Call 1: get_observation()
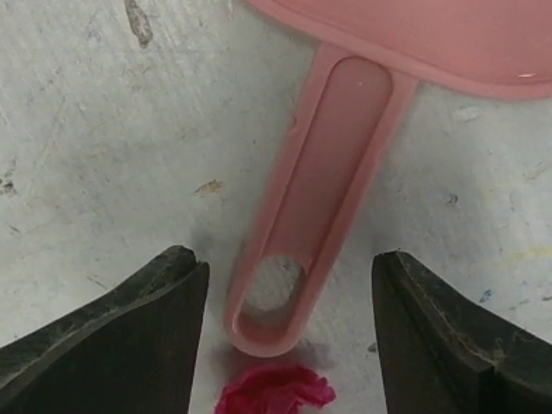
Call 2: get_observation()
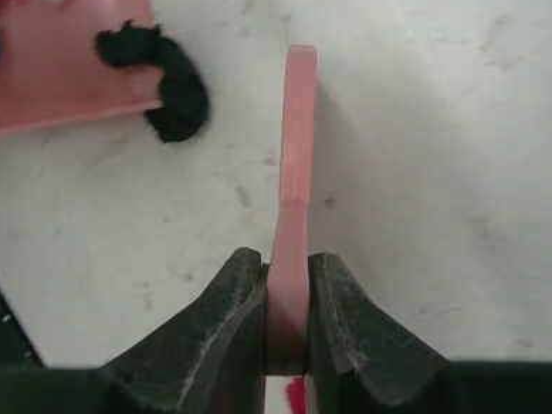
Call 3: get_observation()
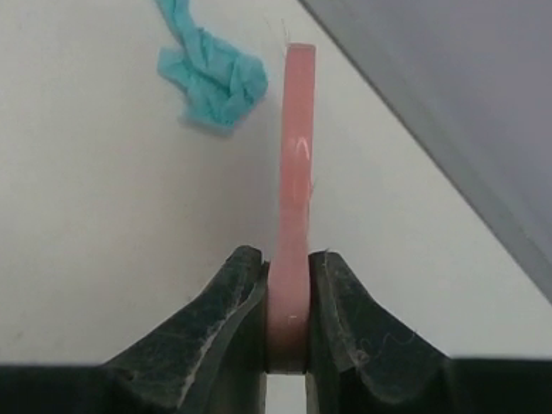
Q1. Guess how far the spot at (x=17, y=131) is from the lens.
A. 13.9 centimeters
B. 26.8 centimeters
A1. B.

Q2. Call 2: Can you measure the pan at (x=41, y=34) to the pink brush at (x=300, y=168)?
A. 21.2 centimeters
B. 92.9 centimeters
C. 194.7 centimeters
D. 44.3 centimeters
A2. A.

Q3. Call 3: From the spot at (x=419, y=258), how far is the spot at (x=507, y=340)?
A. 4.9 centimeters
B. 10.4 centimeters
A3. B.

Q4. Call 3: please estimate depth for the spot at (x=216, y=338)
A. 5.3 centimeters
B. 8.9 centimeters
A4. B.

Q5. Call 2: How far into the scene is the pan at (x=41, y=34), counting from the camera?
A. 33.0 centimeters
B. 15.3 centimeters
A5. A.

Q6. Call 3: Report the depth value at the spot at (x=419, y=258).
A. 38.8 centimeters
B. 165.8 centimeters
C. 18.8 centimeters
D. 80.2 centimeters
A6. A.

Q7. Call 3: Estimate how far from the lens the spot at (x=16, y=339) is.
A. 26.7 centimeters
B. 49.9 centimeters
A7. A.

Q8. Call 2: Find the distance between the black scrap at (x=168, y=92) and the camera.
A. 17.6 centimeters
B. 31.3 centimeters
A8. B.

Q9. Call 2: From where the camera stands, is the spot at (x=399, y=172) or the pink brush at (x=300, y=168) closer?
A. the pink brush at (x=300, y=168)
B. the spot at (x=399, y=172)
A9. A.

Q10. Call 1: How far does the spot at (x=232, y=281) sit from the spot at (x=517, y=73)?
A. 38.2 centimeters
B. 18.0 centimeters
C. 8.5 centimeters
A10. C.

